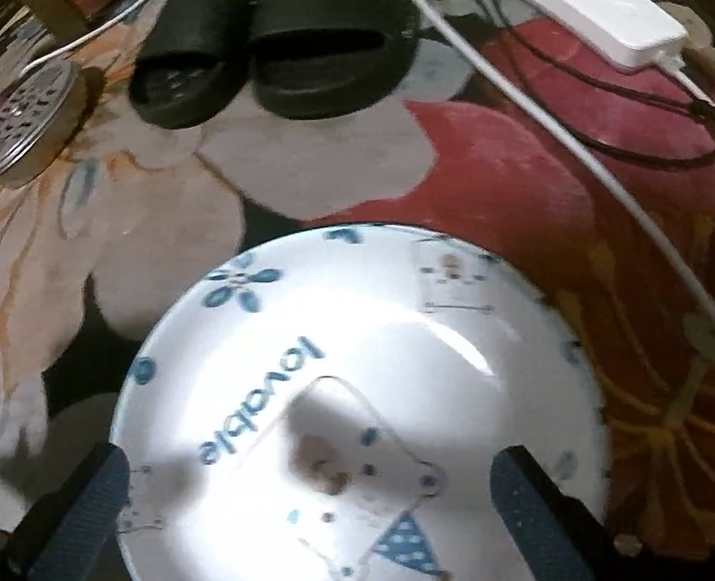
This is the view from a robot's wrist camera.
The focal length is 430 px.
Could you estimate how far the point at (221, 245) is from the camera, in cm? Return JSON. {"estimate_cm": 22.8}
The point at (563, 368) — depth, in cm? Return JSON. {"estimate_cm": 13.0}
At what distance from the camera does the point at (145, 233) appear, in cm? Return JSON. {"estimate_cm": 24.3}
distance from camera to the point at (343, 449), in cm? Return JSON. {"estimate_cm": 16.3}
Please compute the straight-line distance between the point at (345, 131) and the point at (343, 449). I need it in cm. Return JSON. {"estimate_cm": 17.3}
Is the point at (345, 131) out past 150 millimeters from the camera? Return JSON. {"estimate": true}
